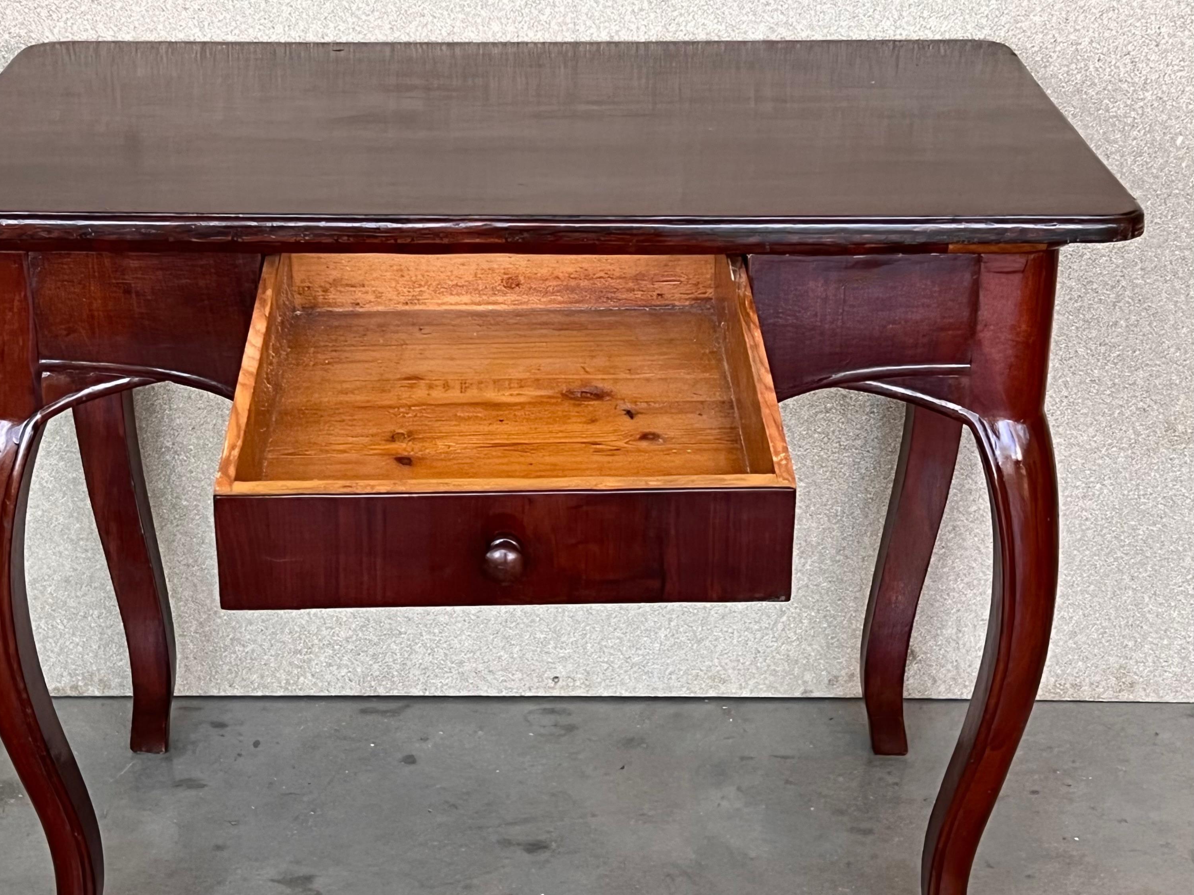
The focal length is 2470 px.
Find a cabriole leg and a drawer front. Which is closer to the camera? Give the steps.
Cabriole leg: pixel (131, 559), depth ≈ 268.3 cm
Drawer front: pixel (505, 549), depth ≈ 189.4 cm
Compare the depths: 189.4 < 268.3
Closer: drawer front
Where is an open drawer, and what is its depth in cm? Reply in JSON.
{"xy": [501, 434], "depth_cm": 209.0}
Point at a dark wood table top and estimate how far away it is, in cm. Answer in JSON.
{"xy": [523, 146], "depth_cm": 212.8}
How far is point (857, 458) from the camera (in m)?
2.723
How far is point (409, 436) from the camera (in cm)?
208.0
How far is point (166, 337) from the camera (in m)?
2.086
